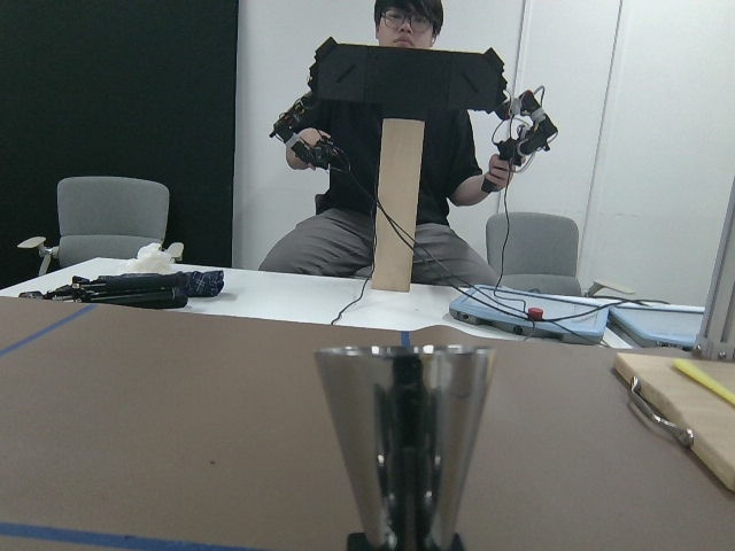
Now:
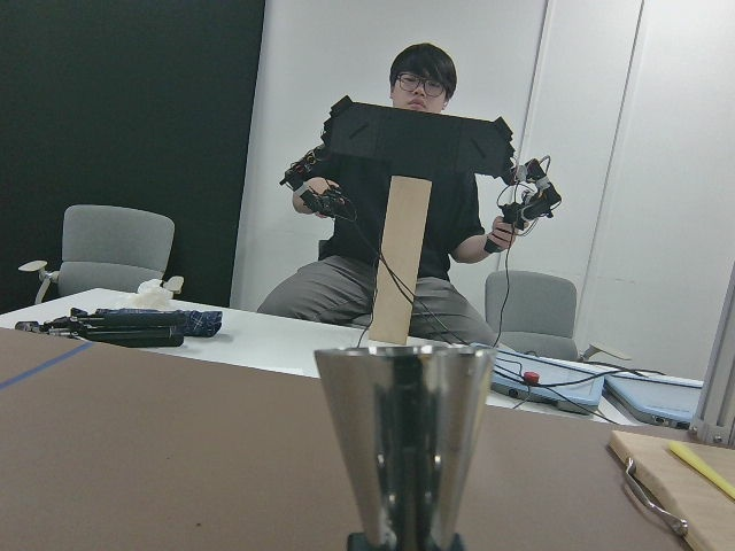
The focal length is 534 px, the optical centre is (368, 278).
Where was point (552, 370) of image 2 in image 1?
[557, 305]
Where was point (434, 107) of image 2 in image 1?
[422, 43]
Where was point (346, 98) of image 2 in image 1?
[330, 39]
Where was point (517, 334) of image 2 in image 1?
[519, 276]
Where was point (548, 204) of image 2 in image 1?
[544, 137]
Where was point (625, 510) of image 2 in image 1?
[631, 425]
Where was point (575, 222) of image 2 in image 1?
[574, 157]
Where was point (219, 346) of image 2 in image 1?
[224, 304]
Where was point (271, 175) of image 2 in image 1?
[262, 131]
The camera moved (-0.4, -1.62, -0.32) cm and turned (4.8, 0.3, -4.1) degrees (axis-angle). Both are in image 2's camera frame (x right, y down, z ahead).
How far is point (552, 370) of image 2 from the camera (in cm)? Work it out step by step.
In image 1: (557, 305)
Lens distortion: small
With the camera's turn undone = (557, 305) rotated by (-4.8, -0.3, 4.1) degrees = (551, 364)
Parallax in y = 364 - 370 = -6 px, too small to triangulate
Estimated depth ~ 113.8 cm
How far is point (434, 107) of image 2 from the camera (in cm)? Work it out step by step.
In image 1: (422, 43)
Lens distortion: small
With the camera's turn undone = (422, 43) rotated by (-4.8, -0.3, 4.1) degrees = (432, 99)
Parallax in y = 99 - 107 = -8 px, too small to triangulate
Estimated depth ~ 161.3 cm
